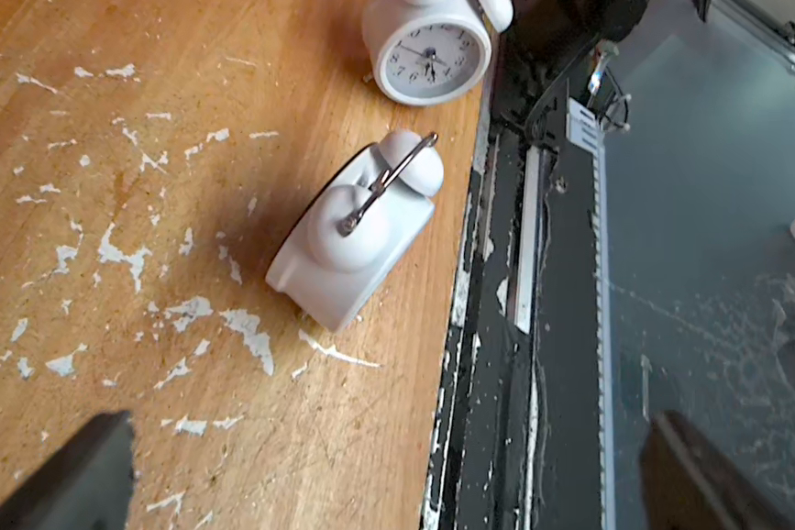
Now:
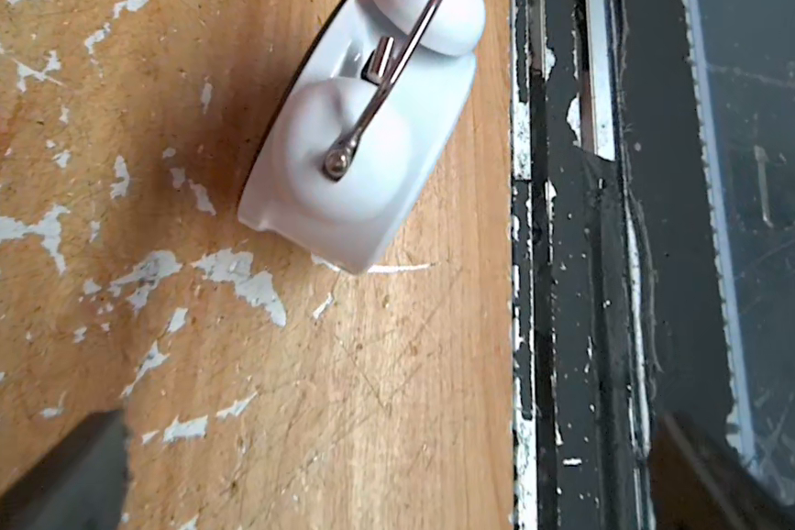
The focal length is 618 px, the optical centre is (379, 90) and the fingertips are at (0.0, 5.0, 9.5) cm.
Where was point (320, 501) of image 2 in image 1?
[270, 513]
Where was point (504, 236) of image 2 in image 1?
[437, 363]
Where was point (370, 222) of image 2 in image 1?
[356, 273]
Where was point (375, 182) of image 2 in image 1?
[365, 245]
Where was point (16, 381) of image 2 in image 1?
[93, 355]
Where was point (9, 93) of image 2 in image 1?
[133, 170]
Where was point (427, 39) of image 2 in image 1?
[407, 176]
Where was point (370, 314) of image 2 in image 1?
[331, 388]
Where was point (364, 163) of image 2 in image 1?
[362, 232]
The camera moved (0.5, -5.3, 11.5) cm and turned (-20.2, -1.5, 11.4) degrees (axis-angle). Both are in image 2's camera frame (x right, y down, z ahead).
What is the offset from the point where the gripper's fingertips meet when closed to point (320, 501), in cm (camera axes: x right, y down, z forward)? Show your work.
Match in image 1: (270, 513)
Lens distortion: small
Corrected for the turn = (270, 513) rotated by (20.2, 1.5, -11.4) degrees = (355, 256)
Disparity in y = 256 - 501 = -245 px
Pixels from centre = 256 - 90 = 166 px
Depth = (focal length × move down - pixels from centre × move ahead) / disparity = (618 × (-5.3) - 166 × 11.5) / (-245) = (-3275.4 - 1909) / (-245) = -5184.4 / (-245) = 21.2 cm
Right of the camera ≈ -2.1 cm
Down from the camera ≈ 13.2 cm
From the fingertips = (right, down, depth) - fingertips = (-2.1, 13.2, 21.2) - (0.0, 5.0, 9.5) = (-2.1, 8.2, 11.7) cm
Would closing now pinch that exact spot? no
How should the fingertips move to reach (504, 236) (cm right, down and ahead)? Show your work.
Match in image 1: (437, 363)
Lens distortion: small, but non-square pixels can throw off triangulation
Estimated depth ≈ 26.6 cm
Right of the camera ≈ 5.4 cm
Down from the camera ≈ 5.9 cm
From the fingertips = (right, down, depth) - fingertips = (5.4, 5.9, 26.6) - (0.0, 5.0, 9.5) = (5.4, 0.9, 17.1) cm
Would closing now pinch that exact spot? no
